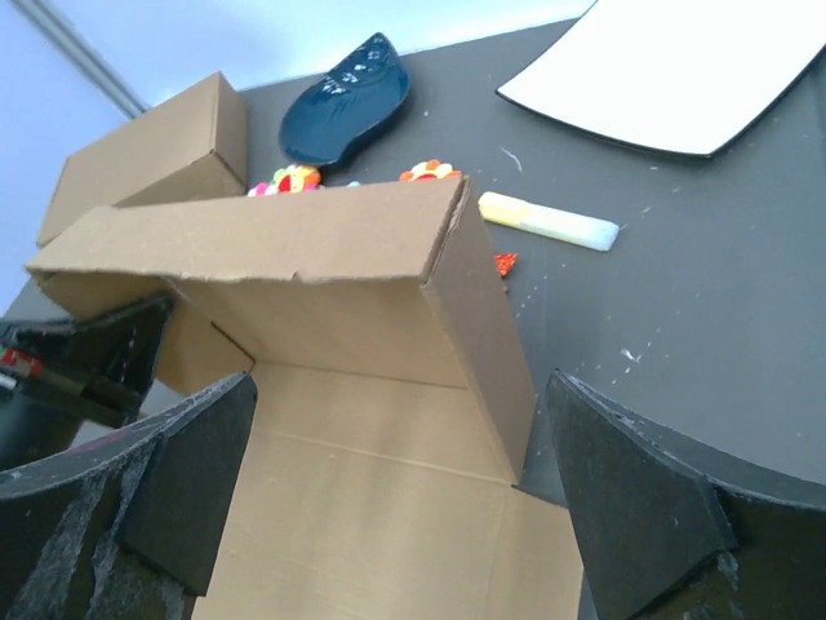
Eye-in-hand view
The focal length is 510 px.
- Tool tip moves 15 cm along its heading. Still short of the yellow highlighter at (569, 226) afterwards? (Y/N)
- Y
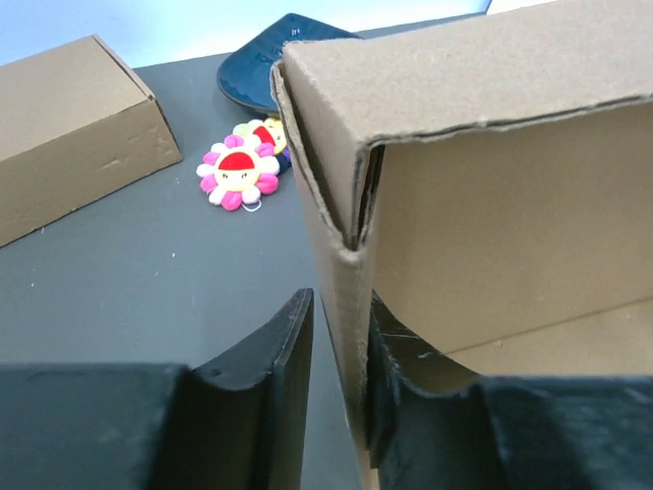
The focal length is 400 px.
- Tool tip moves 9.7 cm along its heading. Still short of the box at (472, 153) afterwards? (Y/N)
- N
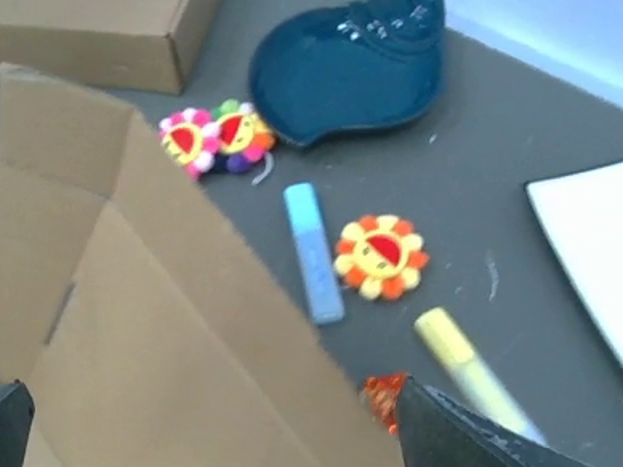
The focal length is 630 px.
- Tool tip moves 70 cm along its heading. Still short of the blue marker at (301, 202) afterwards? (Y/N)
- N
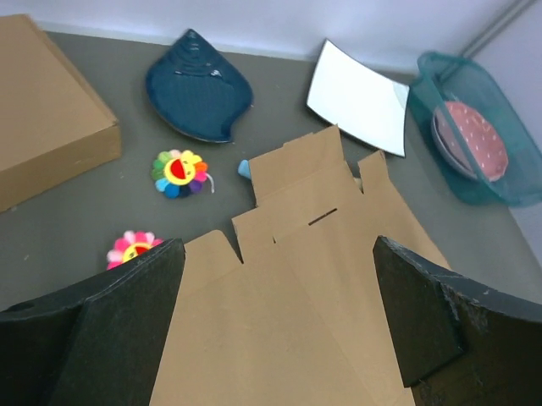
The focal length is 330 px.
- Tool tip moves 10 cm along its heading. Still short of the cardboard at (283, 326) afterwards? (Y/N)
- N
